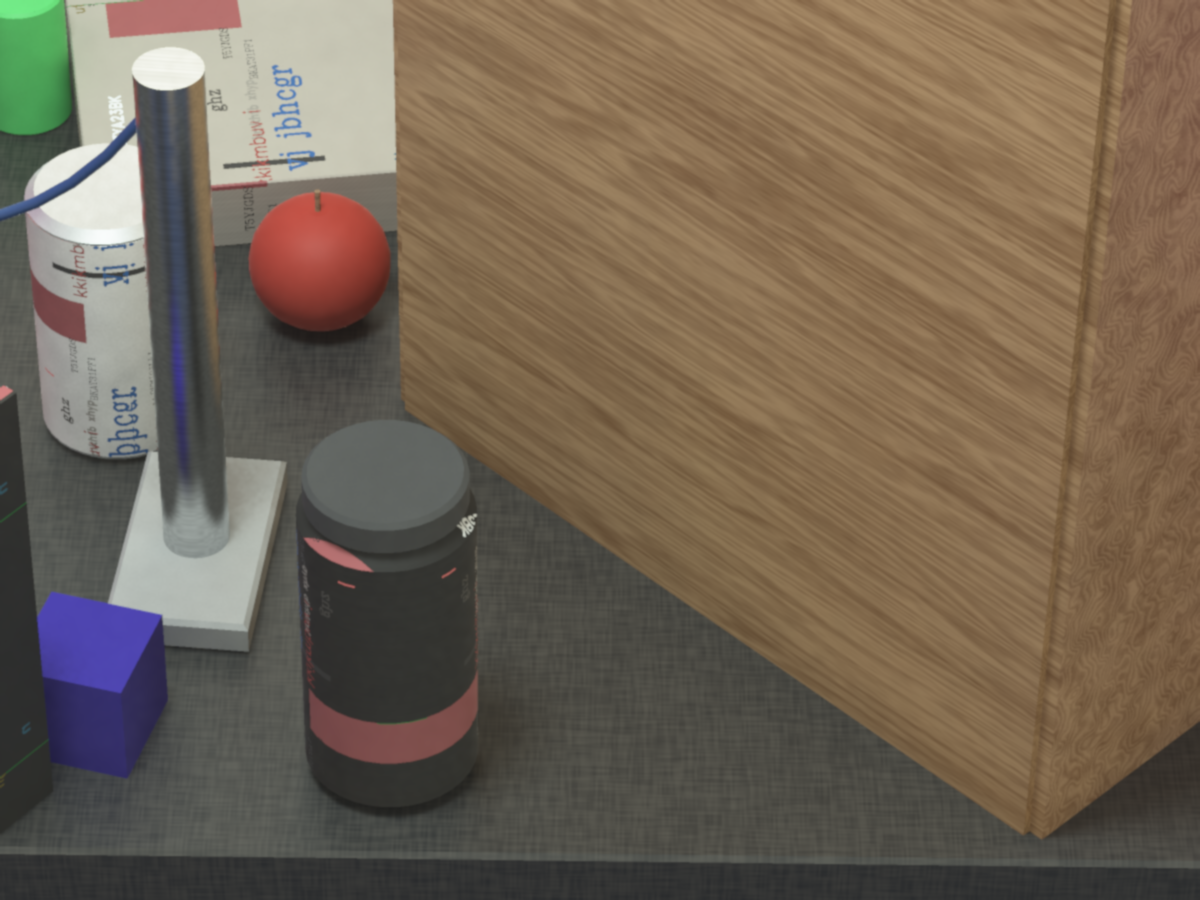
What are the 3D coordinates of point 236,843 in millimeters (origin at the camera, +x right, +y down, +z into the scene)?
(-139, 150, 1756)

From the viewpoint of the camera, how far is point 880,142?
1.631 metres

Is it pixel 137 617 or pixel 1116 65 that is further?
pixel 137 617

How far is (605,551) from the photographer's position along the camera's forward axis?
74.19 inches

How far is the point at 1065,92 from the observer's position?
1546 mm

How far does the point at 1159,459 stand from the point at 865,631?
15.7cm

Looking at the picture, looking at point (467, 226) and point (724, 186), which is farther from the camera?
point (467, 226)

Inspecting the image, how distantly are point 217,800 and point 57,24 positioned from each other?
1.472 ft

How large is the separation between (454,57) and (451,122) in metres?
0.033

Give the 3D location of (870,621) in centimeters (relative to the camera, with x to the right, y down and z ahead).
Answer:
(10.4, 6.6, 177.3)

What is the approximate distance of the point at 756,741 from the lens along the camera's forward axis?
180.1 cm

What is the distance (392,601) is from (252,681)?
0.488 feet

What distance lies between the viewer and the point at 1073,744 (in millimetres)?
1742

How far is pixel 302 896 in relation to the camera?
176.7 cm

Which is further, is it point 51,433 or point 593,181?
point 51,433

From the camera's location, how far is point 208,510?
1841 millimetres

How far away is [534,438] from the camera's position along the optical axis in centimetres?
188.7
